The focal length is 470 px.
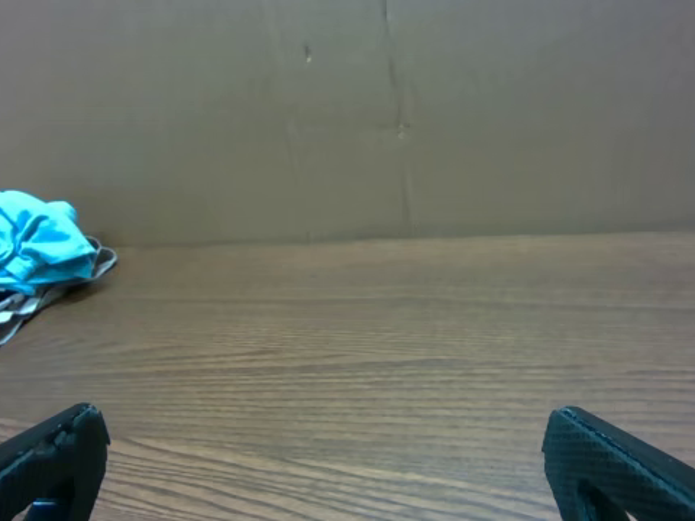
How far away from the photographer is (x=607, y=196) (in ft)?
1.894

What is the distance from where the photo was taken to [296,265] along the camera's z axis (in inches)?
24.09

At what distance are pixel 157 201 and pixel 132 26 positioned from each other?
0.809 ft

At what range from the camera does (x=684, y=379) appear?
1.143ft

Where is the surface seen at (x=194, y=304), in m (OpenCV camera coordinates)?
(-0.183, 0.053, 0.553)

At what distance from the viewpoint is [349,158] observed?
2.047 feet

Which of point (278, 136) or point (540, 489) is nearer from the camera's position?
point (540, 489)

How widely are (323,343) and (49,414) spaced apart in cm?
25.2

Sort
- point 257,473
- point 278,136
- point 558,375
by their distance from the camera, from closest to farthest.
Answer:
point 257,473 < point 558,375 < point 278,136

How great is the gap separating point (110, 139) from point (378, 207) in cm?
41.2

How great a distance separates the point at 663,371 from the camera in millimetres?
360

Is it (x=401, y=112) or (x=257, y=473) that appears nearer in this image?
(x=257, y=473)

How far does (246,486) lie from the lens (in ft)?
1.019

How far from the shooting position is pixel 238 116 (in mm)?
627

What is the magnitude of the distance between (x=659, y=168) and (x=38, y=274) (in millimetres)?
759

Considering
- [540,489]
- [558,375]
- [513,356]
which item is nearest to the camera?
[540,489]

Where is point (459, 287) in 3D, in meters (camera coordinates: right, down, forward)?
(0.119, 0.029, 0.508)

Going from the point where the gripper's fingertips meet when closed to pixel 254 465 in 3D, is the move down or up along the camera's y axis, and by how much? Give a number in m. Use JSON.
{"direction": "down", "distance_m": 0.109}

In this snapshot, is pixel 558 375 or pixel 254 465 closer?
pixel 254 465

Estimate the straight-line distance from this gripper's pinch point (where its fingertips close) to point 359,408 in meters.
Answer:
0.281

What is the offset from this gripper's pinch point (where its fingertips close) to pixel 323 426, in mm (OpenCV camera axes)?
(-13, 90, 258)

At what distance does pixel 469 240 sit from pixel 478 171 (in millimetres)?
88

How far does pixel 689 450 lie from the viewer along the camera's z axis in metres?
0.296

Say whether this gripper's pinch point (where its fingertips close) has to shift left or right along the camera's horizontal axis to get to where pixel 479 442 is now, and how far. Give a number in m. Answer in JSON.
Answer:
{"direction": "right", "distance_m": 0.094}

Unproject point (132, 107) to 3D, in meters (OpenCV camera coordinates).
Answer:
(-0.306, -0.218, 0.651)

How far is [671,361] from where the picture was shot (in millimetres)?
368

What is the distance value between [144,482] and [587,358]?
349 millimetres
